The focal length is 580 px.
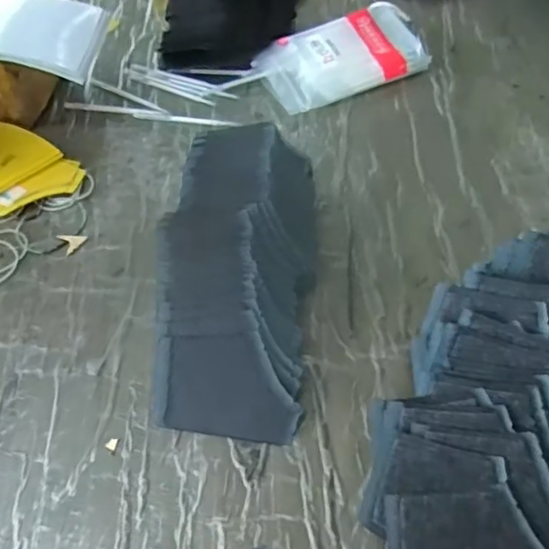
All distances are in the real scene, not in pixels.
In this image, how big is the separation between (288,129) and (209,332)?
0.826 feet

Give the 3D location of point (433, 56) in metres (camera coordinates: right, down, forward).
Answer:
(0.170, -0.233, 0.625)

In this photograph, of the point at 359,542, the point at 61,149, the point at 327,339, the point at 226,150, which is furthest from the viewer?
the point at 61,149

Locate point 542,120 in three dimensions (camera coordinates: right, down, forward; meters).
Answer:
(0.259, -0.149, 0.568)

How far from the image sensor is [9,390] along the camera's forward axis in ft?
1.43

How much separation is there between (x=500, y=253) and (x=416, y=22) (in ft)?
1.13

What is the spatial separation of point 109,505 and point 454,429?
0.771 feet

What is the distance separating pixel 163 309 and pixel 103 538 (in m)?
0.16

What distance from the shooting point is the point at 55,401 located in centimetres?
43.3

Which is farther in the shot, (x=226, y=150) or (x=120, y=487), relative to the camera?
(x=226, y=150)

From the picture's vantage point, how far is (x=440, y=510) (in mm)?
367

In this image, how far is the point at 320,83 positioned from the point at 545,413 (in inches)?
14.76

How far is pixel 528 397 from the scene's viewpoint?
39.2cm

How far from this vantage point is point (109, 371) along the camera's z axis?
44.5 centimetres

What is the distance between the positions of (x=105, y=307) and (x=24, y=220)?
0.13 metres

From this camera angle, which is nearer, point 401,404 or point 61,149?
point 401,404

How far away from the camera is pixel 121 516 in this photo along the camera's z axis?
38.4cm

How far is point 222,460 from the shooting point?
40.5 cm

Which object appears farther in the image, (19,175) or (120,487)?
(19,175)

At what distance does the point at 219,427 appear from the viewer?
0.42 m

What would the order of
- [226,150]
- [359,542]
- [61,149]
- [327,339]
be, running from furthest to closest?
1. [61,149]
2. [226,150]
3. [327,339]
4. [359,542]

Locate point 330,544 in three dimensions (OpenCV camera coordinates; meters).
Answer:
(0.035, 0.170, 0.371)

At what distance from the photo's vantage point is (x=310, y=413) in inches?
16.55
